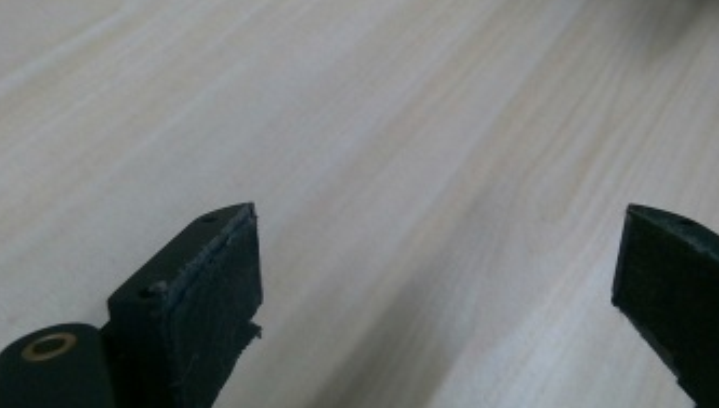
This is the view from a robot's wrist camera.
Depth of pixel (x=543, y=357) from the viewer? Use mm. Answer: 138 mm
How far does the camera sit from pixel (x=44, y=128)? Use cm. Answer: 14 cm
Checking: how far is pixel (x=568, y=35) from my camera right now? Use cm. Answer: 20 cm
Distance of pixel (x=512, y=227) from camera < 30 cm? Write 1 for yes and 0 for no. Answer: 1
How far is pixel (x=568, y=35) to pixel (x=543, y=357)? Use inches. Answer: 5 in
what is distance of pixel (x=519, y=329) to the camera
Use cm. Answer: 14 cm
